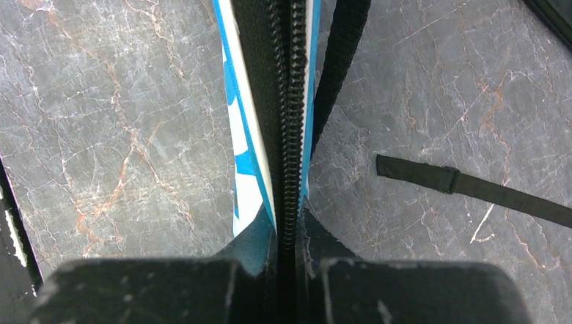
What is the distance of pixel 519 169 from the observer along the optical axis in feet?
0.94

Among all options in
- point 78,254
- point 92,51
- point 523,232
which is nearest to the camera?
point 92,51

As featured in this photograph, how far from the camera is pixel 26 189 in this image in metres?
0.24

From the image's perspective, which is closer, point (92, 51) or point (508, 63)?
point (92, 51)

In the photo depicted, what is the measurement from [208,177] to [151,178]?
4.4cm

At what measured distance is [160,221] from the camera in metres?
0.26

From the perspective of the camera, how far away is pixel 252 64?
0.07 metres

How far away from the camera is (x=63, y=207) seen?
247mm

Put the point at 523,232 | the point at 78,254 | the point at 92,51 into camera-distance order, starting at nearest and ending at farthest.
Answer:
the point at 92,51 < the point at 78,254 < the point at 523,232

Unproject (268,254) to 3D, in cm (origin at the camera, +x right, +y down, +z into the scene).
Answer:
(-0.4, 2.3, 7.9)

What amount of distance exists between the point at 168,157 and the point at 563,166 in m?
0.36

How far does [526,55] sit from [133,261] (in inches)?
13.48

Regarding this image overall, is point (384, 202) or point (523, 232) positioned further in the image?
point (523, 232)

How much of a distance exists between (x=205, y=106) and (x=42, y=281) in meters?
0.19

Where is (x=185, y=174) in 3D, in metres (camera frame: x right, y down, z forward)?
(-0.080, 0.010, 0.253)

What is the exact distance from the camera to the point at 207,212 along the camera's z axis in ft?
0.85

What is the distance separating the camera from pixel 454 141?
275mm

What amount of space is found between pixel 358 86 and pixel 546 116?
0.592 ft

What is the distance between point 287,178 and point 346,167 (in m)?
0.19

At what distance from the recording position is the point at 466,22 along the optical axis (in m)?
0.26

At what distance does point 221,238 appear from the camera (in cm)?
26.5

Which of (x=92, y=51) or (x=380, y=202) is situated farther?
(x=380, y=202)

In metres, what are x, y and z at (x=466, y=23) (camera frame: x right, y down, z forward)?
(0.150, -0.116, 0.260)
